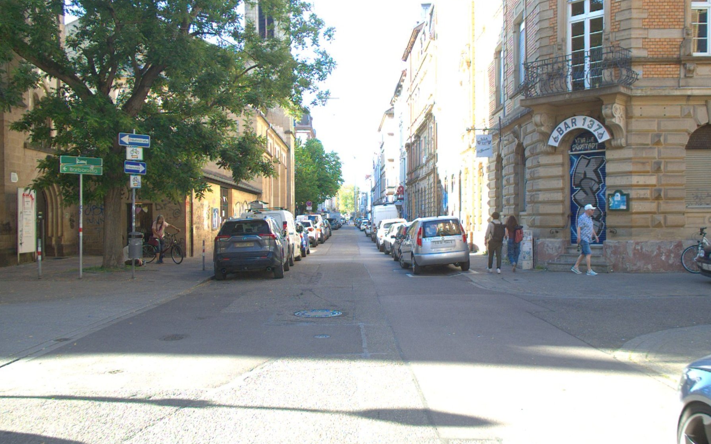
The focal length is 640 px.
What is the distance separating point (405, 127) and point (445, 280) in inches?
1902

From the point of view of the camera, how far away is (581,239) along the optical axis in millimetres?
16776

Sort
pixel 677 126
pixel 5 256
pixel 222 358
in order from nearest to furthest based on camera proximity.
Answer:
pixel 222 358 < pixel 677 126 < pixel 5 256

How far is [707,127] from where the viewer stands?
1708cm

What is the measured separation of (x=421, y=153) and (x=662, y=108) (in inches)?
1365

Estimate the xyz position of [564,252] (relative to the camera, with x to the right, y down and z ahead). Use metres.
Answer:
(5.92, 0.81, 18.14)

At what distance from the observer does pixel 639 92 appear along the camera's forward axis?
54.5 feet

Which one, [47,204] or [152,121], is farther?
[47,204]

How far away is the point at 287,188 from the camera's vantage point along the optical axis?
228 feet

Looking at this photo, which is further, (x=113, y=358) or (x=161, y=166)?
(x=161, y=166)

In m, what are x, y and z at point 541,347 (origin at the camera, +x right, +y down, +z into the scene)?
(2.25, 1.45, 7.76)

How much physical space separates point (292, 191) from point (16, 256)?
50503mm

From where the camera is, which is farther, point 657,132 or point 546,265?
point 546,265

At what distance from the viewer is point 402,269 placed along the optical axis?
20.6m

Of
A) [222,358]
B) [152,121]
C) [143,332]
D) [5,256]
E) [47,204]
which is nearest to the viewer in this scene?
[222,358]

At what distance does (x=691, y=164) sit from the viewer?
17.2 metres

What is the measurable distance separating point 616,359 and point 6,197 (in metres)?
19.7

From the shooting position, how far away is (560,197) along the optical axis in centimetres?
1825

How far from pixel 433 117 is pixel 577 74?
22784 mm

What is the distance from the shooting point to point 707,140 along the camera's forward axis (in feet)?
56.1

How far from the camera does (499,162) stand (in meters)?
25.1

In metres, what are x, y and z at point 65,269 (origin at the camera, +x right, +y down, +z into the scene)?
(-8.53, 1.34, 19.03)

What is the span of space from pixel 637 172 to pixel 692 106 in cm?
220
